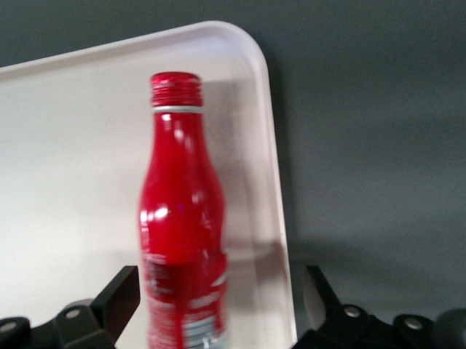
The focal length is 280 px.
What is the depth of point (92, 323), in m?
0.090
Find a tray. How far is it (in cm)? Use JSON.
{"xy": [73, 145], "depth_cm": 21.5}
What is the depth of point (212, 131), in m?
0.193
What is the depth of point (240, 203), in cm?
19.5
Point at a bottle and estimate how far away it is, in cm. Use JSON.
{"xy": [181, 217], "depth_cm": 15.4}
